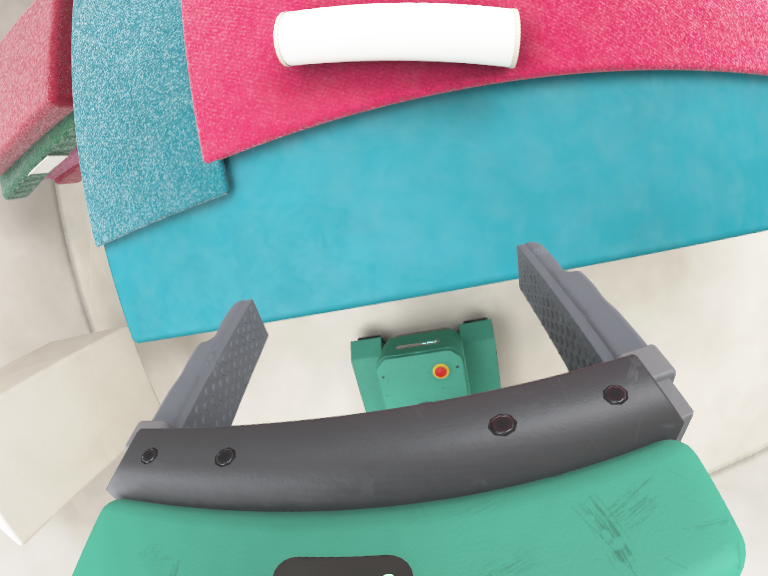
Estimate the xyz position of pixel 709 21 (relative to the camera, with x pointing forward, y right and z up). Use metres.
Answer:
(0.289, 0.462, 0.379)

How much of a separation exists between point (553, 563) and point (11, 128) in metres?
1.383

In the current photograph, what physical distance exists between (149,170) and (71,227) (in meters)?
1.558

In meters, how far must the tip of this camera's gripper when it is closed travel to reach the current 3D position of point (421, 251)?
0.327

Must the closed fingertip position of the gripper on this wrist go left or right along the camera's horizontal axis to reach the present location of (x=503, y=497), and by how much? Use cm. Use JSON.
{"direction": "right", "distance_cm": 1.6}

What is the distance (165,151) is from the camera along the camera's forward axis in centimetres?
47.7

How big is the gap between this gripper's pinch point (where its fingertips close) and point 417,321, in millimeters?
1120

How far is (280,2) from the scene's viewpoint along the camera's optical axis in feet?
1.278

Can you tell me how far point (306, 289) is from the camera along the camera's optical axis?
51.3cm

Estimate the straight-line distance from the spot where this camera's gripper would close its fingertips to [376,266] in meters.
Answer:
0.337

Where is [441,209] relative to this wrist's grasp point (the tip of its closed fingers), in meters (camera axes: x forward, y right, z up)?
(0.302, 0.071, 0.099)

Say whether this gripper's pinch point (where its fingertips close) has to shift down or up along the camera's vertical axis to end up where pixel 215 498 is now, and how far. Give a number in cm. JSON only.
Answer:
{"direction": "down", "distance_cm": 3.4}

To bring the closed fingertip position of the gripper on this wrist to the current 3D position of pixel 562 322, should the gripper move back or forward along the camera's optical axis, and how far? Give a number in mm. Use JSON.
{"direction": "back", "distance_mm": 50}

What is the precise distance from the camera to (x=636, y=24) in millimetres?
322

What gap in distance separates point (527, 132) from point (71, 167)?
5.270 feet

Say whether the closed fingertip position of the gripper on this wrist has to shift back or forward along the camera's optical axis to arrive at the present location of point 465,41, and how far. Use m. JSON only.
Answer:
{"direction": "forward", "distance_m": 0.169}

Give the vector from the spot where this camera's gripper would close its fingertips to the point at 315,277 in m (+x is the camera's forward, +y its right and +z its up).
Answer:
(0.353, -0.094, 0.016)

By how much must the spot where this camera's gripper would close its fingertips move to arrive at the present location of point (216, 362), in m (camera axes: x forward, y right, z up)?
(-0.036, -0.057, -0.023)

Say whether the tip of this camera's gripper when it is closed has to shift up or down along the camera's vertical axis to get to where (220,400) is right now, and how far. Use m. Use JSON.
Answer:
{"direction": "down", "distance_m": 0.035}

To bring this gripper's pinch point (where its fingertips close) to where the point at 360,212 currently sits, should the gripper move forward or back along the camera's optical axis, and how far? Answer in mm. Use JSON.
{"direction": "forward", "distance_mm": 320}
